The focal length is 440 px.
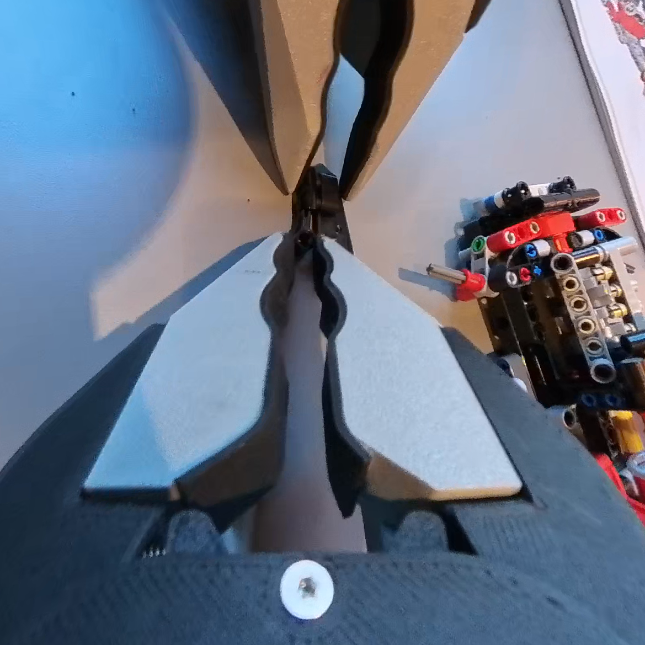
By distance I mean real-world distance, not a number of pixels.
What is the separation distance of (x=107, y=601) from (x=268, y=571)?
1.8 cm

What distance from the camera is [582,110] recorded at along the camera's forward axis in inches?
10.28

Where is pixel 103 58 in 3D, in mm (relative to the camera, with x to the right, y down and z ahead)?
(-71, -86, 133)

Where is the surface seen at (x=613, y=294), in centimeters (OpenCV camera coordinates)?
(11.7, -1.3, 18.3)

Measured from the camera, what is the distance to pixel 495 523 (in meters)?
0.064

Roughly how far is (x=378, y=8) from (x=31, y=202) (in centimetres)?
13.0

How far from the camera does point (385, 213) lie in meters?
0.178

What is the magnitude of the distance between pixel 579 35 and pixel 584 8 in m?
0.025

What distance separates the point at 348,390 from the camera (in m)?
0.082

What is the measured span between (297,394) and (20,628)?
3.92 inches

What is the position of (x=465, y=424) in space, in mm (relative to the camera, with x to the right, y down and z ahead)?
(24, 16, 77)

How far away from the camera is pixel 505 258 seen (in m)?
0.170

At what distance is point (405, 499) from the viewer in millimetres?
69

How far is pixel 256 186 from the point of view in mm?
152

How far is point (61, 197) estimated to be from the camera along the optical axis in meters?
0.122

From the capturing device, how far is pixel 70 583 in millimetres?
55
